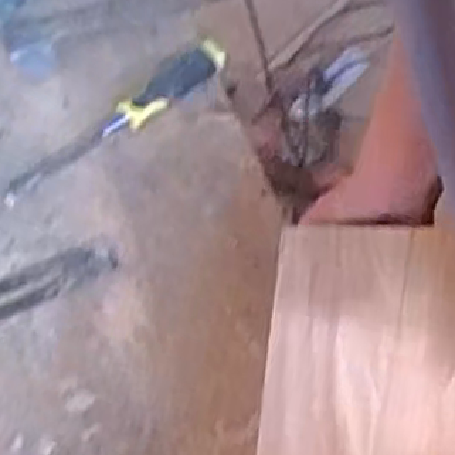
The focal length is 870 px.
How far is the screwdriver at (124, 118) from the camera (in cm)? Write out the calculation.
Opposite edges: (4, 197), (221, 47)
Actual span across the line of sight ≈ 26.5 cm
Span in the image = √((221 - 4)² + (197 - 47)²) = 264 px
Depth = focal length · actual span / span in the image = 870 · 26.5 / 264 = 87.3 cm
